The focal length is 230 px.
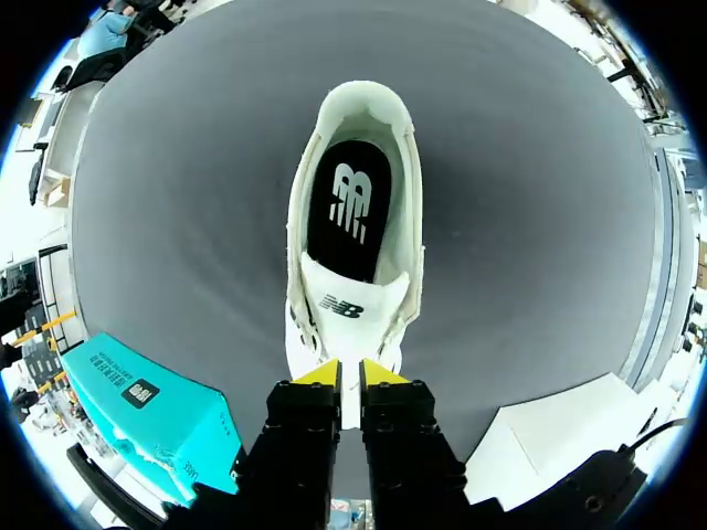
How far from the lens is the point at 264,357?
9.81 inches

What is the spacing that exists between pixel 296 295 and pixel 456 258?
0.161m

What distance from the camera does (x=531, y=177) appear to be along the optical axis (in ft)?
0.616

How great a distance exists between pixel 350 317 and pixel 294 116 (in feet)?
0.678

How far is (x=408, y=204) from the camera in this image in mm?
130

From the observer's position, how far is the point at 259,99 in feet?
0.636

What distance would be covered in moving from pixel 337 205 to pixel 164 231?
0.243 meters

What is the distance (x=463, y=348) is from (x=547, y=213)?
0.187 meters

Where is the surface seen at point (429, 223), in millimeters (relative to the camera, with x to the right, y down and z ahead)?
(73, -44, 209)

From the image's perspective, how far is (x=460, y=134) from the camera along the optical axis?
188 mm

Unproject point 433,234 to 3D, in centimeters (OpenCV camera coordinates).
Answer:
(7.8, -3.4, 21.0)

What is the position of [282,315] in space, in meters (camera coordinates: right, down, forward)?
(-0.073, 0.047, 0.237)

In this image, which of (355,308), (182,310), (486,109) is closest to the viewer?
(355,308)

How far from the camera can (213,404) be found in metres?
0.243

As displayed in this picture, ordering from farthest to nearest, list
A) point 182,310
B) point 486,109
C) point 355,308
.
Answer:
1. point 182,310
2. point 486,109
3. point 355,308

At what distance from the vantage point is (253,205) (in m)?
0.217

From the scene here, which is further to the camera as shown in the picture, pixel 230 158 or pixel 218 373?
pixel 218 373

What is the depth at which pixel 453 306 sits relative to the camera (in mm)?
222

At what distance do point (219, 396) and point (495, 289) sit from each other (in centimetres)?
38.2

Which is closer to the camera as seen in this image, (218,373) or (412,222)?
(412,222)

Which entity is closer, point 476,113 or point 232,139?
point 476,113

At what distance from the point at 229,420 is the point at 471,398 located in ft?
1.155

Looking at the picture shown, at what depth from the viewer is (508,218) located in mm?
200
